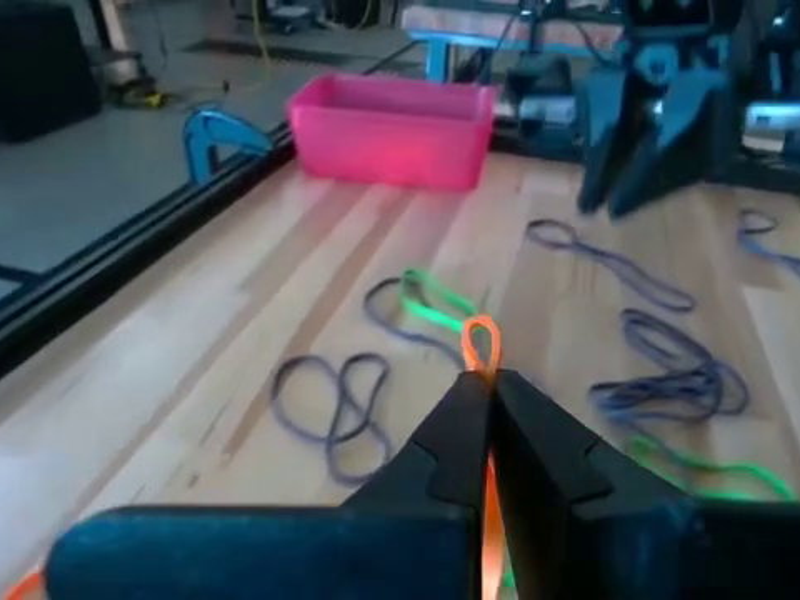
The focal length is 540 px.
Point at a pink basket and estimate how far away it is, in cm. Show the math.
Location: (389, 130)
Endpoints: (290, 121), (489, 141)
Apparent size = sqrt((489 - 290)^2 + (141 - 121)^2) = 200 px
Actual size: about 17.5 cm
Distance = focal length * actual size / apparent size = 540 * 17.5 / 200 = 47.2 cm
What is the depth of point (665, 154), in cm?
25.3
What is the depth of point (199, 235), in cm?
40.5
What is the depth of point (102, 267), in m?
0.337
